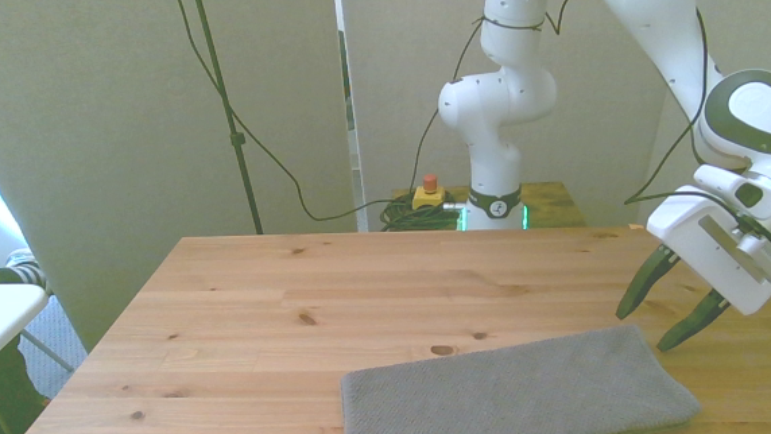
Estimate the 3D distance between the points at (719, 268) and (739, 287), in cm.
4.4
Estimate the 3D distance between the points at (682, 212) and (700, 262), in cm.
7.4
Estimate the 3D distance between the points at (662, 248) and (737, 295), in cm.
12.0
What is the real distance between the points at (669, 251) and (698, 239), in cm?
3.4
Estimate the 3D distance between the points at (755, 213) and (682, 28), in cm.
28.9
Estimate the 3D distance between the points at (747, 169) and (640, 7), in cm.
24.6
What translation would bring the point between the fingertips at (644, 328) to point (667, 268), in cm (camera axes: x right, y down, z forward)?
0.8, -7.5, -4.4
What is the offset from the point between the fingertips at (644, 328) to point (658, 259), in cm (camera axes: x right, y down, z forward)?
-0.2, -8.6, -4.1
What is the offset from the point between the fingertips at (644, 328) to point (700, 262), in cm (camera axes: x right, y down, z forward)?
4.3, -8.3, -5.0
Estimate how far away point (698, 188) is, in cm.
58.7
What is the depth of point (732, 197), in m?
0.57
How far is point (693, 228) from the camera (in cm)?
59.1
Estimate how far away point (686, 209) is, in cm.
57.6
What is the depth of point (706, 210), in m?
0.58
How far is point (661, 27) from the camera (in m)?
0.69
